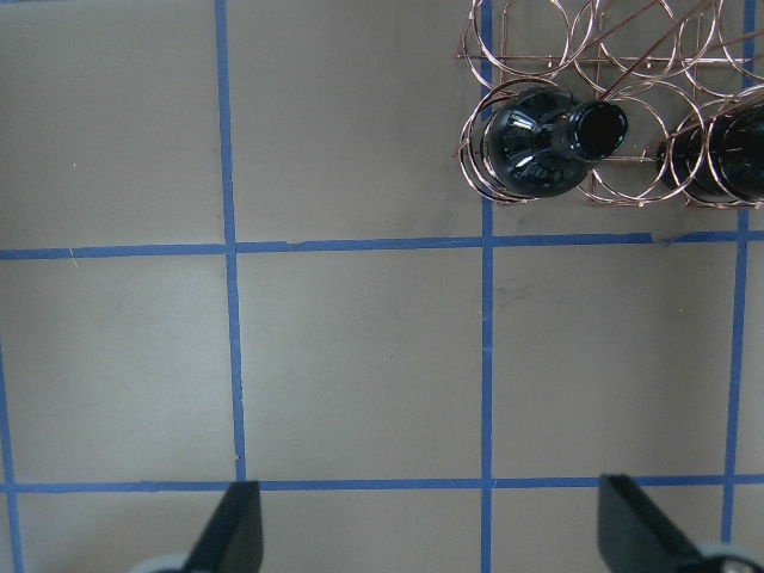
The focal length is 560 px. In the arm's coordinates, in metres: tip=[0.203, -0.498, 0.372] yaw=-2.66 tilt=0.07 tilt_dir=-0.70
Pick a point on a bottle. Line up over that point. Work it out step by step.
Bottle: at (544, 137)
Going straight down, the gripper lands at: (408, 327)
Error right in the picture ≈ 0.081 m
Error up in the picture ≈ 0.135 m
Picture right, in the arm's axes = (cos(yaw), sin(yaw)) = (cos(-2.66), sin(-2.66)) = (-0.886, -0.463)
Picture up, in the arm's axes = (-sin(yaw), cos(yaw)) = (0.463, -0.886)
Move = error right · picture right + error up · picture up = 0.081 · (-0.886, -0.463) + 0.135 · (0.463, -0.886) = (-0.009, -0.157) m
Goal = tip + move = (0.203, -0.498) + (-0.009, -0.157) = (0.194, -0.655) m
Distance to move = √((-0.009)² + (-0.157)²) = 0.157 m
Lined up to begin with (within 0.02 m)? 0.157 ≥ 0.02, so no
